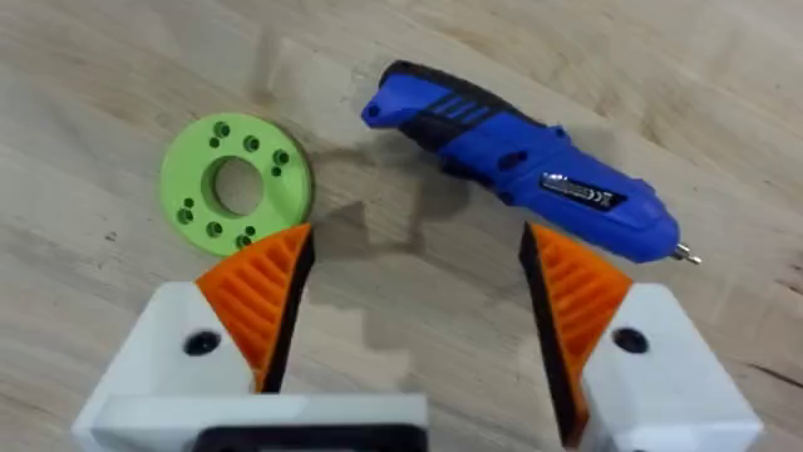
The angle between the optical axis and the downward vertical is 7°.
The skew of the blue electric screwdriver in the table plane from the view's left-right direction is 25°.
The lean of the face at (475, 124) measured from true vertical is 84°.
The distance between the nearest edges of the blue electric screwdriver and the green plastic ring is 4.2 centimeters.
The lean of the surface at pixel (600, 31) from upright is 90°.
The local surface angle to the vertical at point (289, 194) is 88°.
